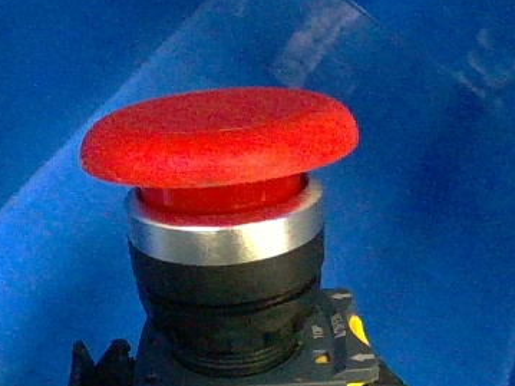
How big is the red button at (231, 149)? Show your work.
True size ≈ 3.6 cm
Edges: (82, 162), (358, 139)
Size in pixels = √((358 − 82)² + (162 − 139)²) = 277 px
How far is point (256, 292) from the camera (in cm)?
7.5
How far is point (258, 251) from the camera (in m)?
0.073
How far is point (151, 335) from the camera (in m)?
0.090
